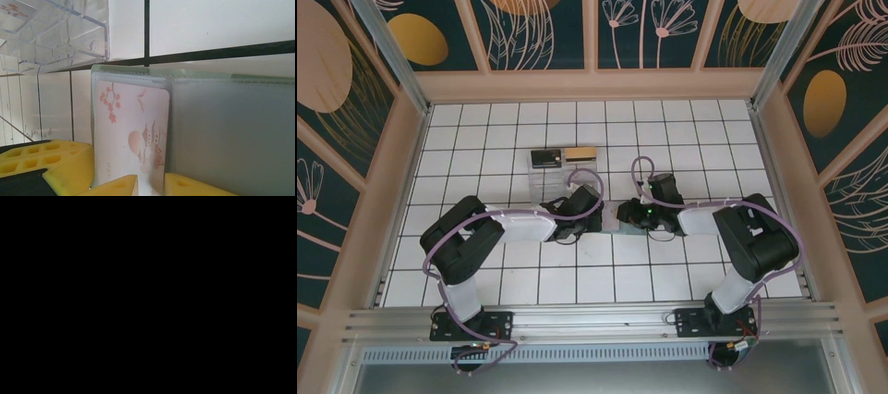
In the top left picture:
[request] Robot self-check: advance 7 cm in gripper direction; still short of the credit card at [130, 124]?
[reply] No
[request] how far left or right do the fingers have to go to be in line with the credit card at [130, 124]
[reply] Left by 1.2 cm
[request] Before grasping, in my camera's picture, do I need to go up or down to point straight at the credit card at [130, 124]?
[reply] Up
